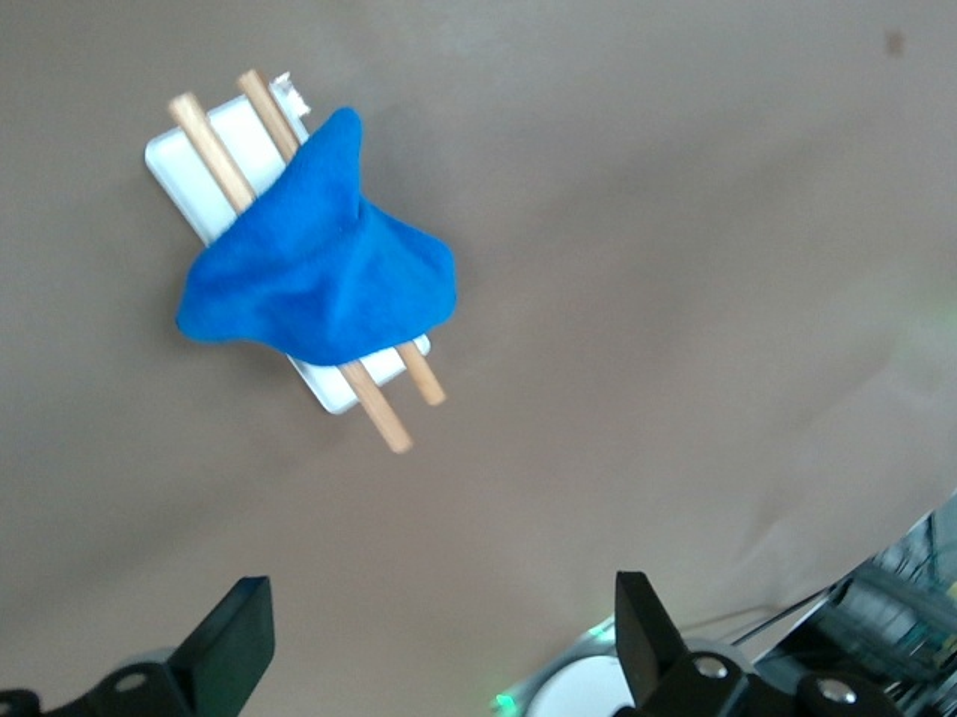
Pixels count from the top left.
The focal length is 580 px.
The white tray at pixel column 174, row 163 on the left side of the tool? Write 1 for yes and 0 for no.
Answer:
1
Before grasping the bright blue towel at pixel column 317, row 277, should you move the gripper right? Write 1 for yes and 0 for no.
Answer:
0
Estimate the vertical offset, in the gripper frame, from the end-effector axis to the bright blue towel at pixel column 317, row 277.
Answer:
Up: 97mm.
Along the approach vector, what's the offset from the TCP to the bright blue towel at pixel column 317, row 277?
Answer:
174mm.
Along the approach vector, what's the offset from the TCP to the white tray at pixel column 174, row 163?
Answer:
258mm.
